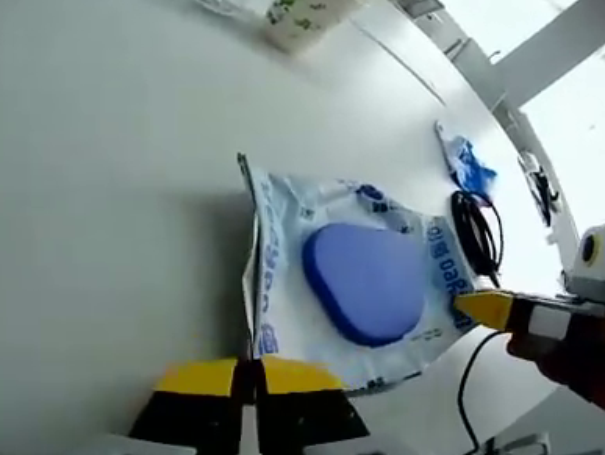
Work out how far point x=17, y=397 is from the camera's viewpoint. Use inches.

approx. 2.7 inches

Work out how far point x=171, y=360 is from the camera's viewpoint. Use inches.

approx. 4.4 inches

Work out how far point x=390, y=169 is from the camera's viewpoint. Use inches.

approx. 11.2 inches

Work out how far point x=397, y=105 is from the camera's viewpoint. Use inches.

approx. 14.9 inches

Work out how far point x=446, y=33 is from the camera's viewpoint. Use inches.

approx. 115.7 inches

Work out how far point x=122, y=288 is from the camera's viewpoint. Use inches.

approx. 4.4 inches

